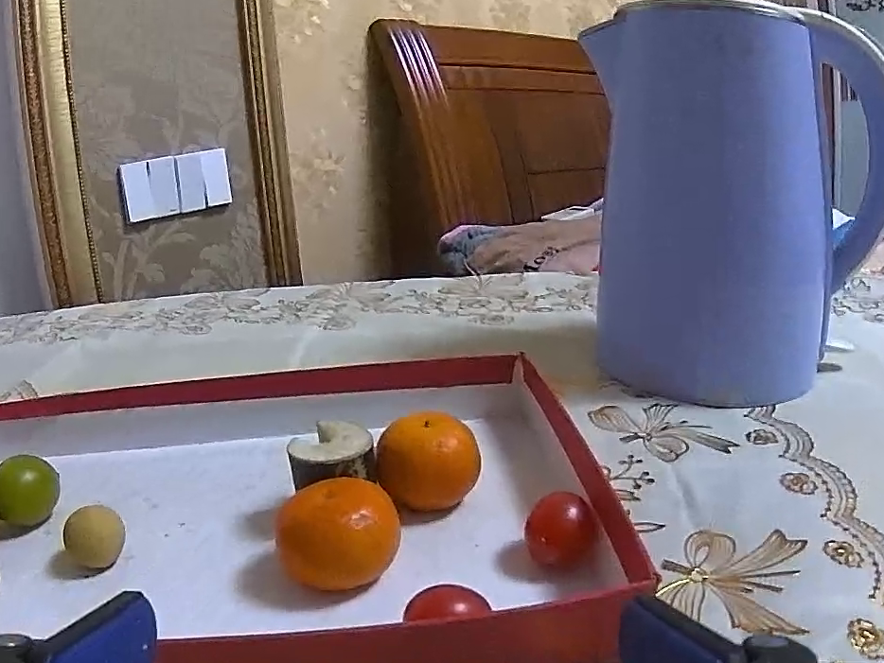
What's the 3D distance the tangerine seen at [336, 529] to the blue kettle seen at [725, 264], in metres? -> ~0.26 metres.
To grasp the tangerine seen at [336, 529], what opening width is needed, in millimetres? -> ~43 millimetres.
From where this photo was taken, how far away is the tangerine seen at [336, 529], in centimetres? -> ~24 centimetres.
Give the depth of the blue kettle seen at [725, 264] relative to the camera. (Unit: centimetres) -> ~34 centimetres.
